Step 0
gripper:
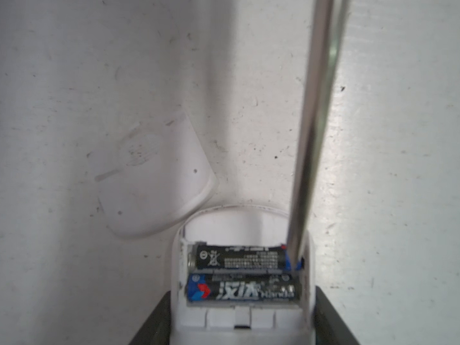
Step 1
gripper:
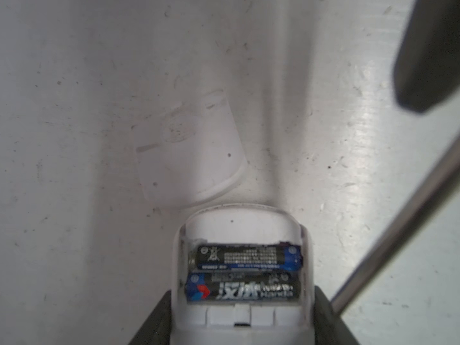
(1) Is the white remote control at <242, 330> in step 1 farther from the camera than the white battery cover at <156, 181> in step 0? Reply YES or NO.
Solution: NO
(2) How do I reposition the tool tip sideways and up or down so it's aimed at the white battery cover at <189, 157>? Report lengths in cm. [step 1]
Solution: left by 1.8, then up by 5.0
